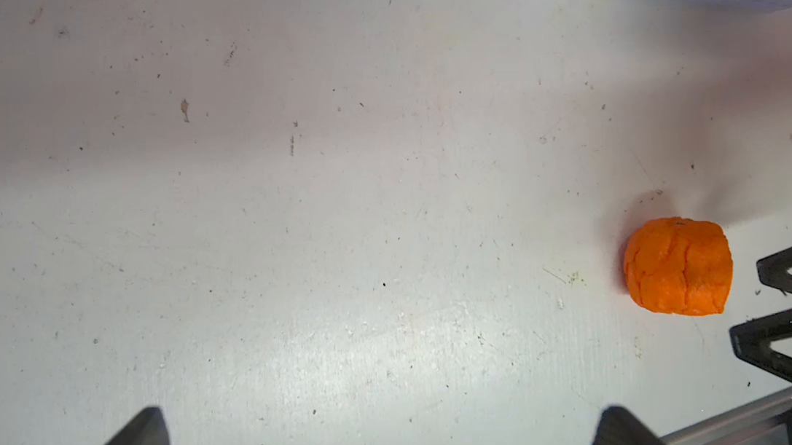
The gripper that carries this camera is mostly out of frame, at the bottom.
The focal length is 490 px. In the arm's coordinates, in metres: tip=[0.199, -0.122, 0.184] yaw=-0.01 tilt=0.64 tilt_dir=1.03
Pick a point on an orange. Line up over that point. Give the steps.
Orange: pixel (677, 264)
Spot straight below the gripper: (264, 289)
Offset right in the image ≈ 0.240 m
Offset up in the image ≈ 0.006 m
Image right, in the arm's axes = (cos(yaw), sin(yaw)) = (cos(-0.01), sin(-0.01)) = (1.000, -0.010)
Image up, in the arm's axes = (-sin(yaw), cos(yaw)) = (0.010, 1.000)
Move = offset right * image right + offset up * image up = 0.240 * (1.000, -0.010) + 0.006 * (0.010, 1.000) = (0.240, 0.004) m
New position = tip + move = (0.199, -0.122) + (0.240, 0.004) = (0.439, -0.118) m
Distance to move = sqrt(0.240^2 + 0.004^2) = 0.240 m
Lined up before moving (within 0.02 m)? 0.240 >= 0.02, so no
